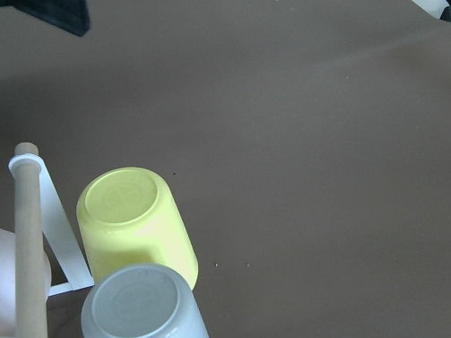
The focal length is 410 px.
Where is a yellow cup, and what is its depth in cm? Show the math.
Location: (129, 221)
Edges: (85, 250), (181, 220)
Apparent size = √((181 - 85)² + (250 - 220)²) = 101 px
Real size ≈ 6.3 cm
Depth = focal length × real size / apparent size = 410 × 6.3 / 101 = 25.6 cm
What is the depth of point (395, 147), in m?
0.487
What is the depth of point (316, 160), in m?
0.476
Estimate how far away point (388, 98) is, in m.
0.541
